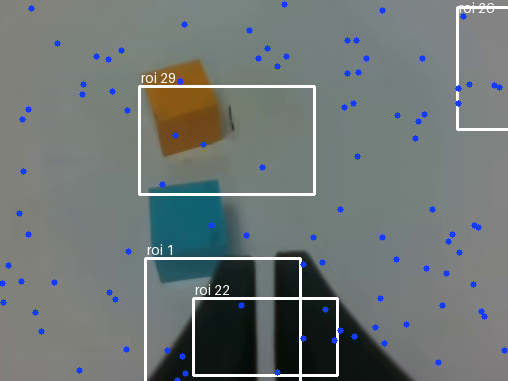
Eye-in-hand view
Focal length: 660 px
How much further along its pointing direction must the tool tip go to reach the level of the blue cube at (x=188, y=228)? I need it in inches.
8.0 inches

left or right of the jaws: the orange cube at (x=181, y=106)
left

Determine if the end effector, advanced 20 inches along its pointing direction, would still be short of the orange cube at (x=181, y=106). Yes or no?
no

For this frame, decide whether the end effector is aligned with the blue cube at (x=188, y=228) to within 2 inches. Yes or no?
no

